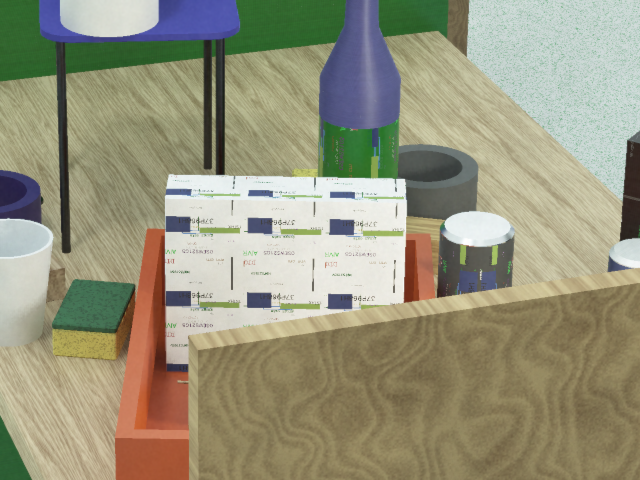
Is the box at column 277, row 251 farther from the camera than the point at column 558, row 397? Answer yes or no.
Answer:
Yes
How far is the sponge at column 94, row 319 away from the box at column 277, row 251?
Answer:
0.6 ft
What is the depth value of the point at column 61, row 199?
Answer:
8.1 ft
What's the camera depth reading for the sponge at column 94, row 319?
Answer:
7.5 ft
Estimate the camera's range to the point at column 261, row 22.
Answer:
9.7 ft
